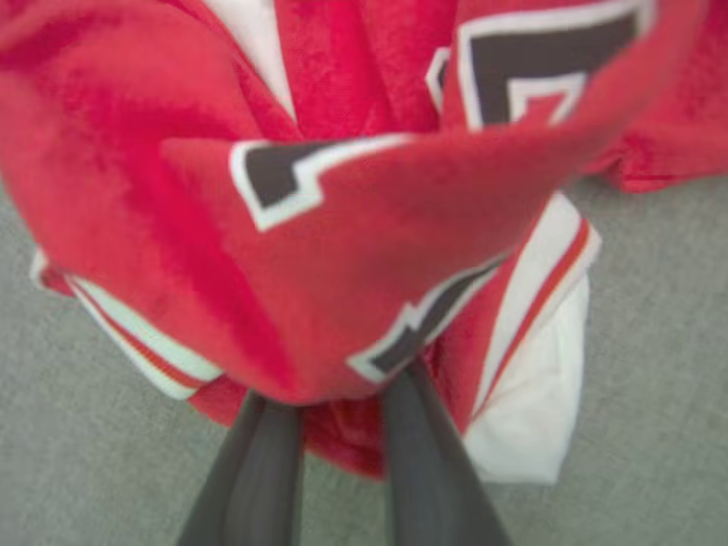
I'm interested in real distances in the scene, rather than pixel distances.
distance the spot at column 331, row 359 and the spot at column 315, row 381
0.5cm
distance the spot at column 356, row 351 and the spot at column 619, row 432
9.4cm
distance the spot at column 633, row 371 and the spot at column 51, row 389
18.2cm
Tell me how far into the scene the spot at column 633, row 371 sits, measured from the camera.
11.1cm
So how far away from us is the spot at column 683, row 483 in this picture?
11.1cm
